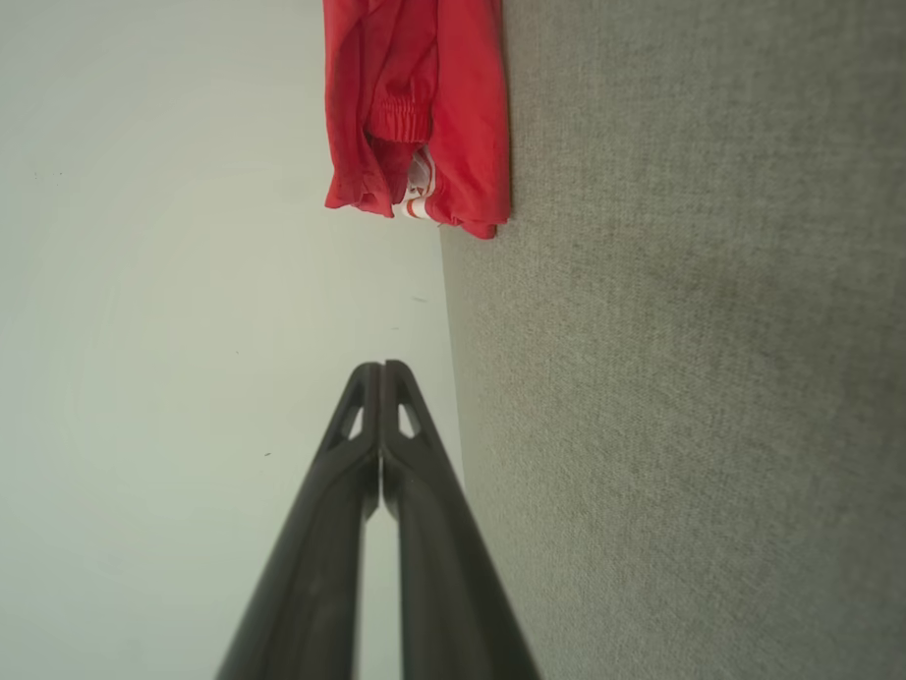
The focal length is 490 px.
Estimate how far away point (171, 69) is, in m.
0.431
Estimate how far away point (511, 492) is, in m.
0.281
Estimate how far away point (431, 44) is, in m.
0.201
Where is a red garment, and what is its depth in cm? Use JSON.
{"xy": [414, 64], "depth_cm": 20.3}
